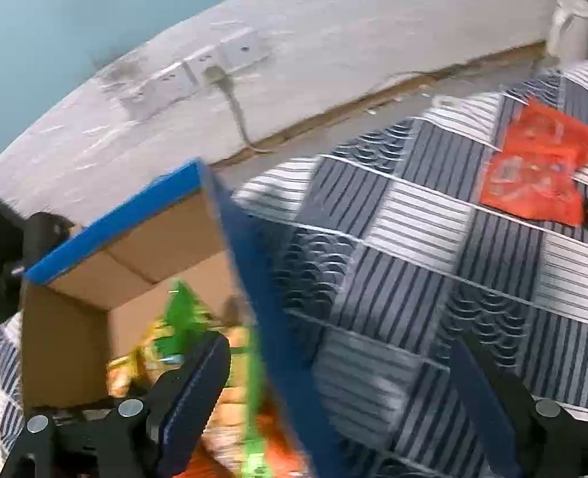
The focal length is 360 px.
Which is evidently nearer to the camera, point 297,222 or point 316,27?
point 297,222

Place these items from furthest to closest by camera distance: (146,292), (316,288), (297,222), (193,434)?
(146,292) → (297,222) → (316,288) → (193,434)

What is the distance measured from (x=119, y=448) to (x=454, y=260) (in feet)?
0.872

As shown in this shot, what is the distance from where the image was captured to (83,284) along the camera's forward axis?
31.4 centimetres

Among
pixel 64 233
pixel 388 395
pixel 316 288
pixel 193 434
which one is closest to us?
pixel 193 434

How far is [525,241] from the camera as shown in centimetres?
25.8

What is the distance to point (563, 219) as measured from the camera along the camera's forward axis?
0.788 ft

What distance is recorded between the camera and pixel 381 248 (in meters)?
0.280

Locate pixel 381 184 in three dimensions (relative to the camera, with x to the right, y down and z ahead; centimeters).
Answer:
(7.8, -4.9, 31.2)

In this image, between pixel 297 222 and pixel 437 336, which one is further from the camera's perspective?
pixel 297 222

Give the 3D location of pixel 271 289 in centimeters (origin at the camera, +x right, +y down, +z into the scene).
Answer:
(-1.7, 3.9, 27.3)

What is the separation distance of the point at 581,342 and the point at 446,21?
2.721ft

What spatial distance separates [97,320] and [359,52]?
772mm

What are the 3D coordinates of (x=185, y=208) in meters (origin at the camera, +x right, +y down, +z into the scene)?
(-0.090, -0.025, 0.283)

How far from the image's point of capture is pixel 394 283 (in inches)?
10.34

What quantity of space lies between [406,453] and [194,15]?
30.27 inches

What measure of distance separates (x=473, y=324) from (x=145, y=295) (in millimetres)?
315

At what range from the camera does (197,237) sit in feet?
1.040

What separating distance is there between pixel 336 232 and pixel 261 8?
1.911 feet

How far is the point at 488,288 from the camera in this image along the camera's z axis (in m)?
0.247

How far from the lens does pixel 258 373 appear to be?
16.0cm

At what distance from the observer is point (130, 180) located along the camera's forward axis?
89.3cm

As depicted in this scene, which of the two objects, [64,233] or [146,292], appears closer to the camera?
[146,292]
